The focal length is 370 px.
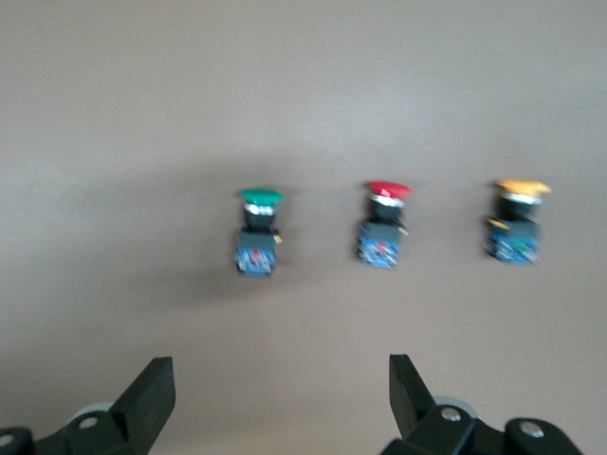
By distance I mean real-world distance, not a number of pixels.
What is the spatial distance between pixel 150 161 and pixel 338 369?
0.286 metres

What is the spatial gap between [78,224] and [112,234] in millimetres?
33

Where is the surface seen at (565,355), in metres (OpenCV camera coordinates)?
(0.289, 0.141, 0.404)

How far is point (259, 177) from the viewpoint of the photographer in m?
0.352

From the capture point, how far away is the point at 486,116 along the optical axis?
348 millimetres

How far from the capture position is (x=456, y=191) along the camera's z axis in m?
0.362

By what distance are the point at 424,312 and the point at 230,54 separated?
31.7 centimetres

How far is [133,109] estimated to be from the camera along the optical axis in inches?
13.17

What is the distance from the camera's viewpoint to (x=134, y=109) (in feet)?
1.097

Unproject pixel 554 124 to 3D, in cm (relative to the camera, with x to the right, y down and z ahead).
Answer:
(24.1, -10.1, 35.2)

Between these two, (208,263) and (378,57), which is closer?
(378,57)

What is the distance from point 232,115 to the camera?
339mm

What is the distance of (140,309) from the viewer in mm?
373

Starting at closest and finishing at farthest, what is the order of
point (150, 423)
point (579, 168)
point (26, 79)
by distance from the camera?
point (150, 423), point (26, 79), point (579, 168)

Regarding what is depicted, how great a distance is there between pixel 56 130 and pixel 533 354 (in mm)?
538

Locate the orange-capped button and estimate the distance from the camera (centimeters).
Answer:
(517, 223), 34.4 centimeters

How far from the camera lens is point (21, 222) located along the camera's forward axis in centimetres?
35.1

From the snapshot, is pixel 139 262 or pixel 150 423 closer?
pixel 150 423
